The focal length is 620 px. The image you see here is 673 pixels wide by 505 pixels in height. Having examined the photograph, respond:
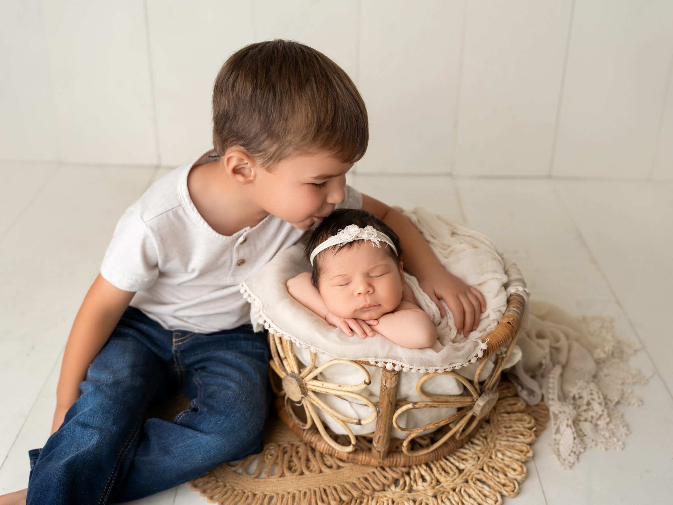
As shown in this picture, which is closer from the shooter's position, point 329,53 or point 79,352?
point 79,352

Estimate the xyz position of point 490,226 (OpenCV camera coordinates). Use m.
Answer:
(0.46, -0.08, 1.85)

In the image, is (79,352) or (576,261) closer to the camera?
(79,352)

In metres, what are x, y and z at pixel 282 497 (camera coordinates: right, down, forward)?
(-0.09, 0.41, 1.05)

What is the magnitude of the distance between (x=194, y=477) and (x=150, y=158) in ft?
4.61

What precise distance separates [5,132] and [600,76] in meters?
2.02

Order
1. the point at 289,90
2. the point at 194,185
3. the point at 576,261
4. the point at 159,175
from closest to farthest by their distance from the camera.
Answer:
the point at 289,90
the point at 194,185
the point at 576,261
the point at 159,175

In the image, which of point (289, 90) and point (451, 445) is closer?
point (289, 90)

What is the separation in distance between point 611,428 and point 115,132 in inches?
69.9

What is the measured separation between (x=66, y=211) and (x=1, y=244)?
226mm

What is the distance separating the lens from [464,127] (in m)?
2.11

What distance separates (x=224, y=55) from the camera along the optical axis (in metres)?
2.00

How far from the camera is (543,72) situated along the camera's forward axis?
6.61 feet

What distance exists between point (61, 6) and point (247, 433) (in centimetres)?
157

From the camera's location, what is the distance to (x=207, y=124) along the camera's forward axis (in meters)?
2.11

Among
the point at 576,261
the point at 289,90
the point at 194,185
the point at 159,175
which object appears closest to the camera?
the point at 289,90

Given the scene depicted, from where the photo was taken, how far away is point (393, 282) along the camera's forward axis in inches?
40.1

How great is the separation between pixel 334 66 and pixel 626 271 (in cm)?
111

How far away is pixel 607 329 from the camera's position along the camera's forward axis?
1418mm

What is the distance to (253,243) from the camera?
45.1 inches

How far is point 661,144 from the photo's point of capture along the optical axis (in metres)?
2.14

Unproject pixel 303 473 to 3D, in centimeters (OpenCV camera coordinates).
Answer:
(-6, 39, 109)

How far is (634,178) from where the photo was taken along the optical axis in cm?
221
